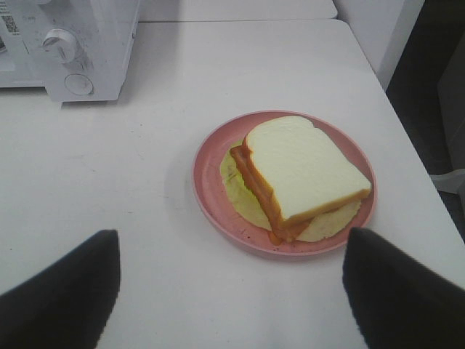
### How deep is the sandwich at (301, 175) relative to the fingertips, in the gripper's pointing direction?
252 millimeters

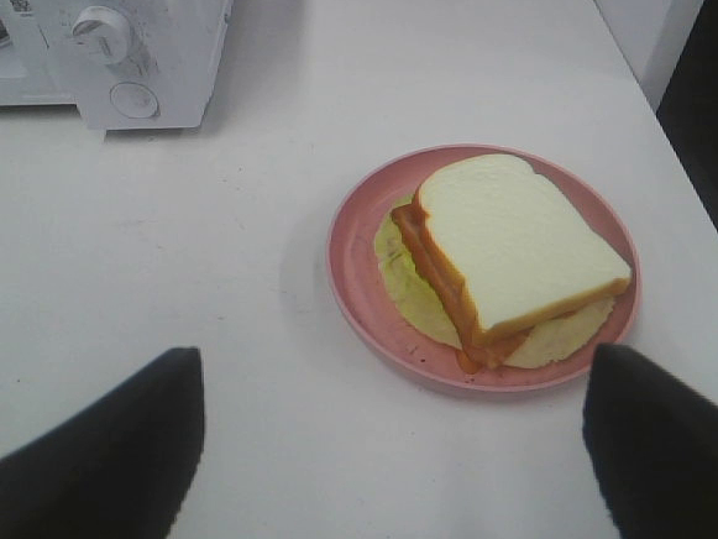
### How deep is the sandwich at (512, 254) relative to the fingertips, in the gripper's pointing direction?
253 millimeters

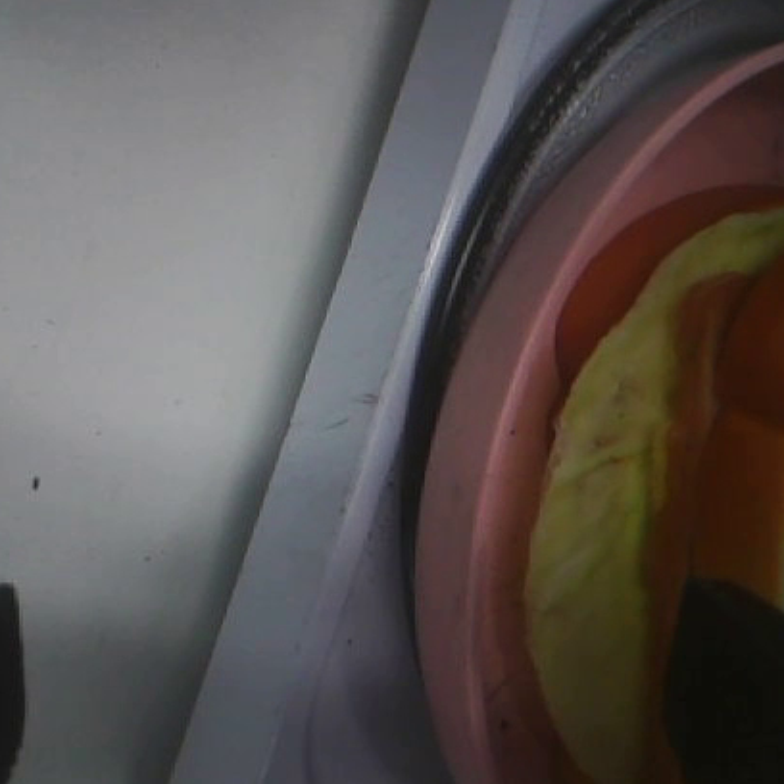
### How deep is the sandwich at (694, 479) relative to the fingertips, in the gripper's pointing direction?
75 millimeters

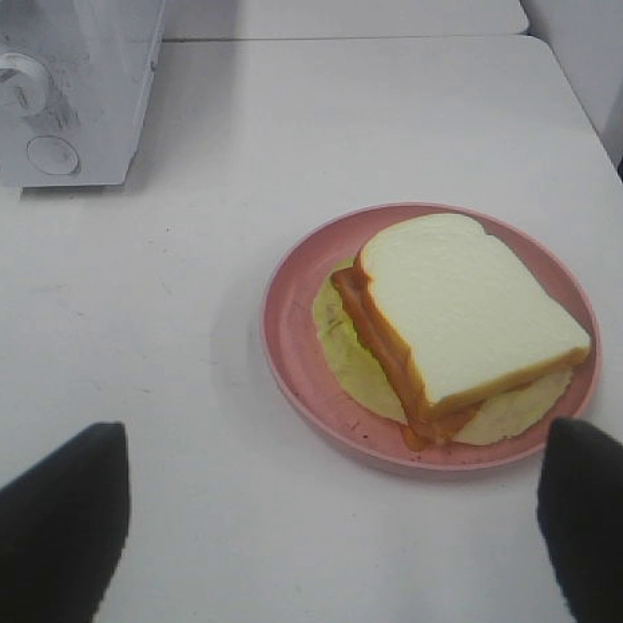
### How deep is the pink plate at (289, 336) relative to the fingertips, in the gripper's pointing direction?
288 millimeters

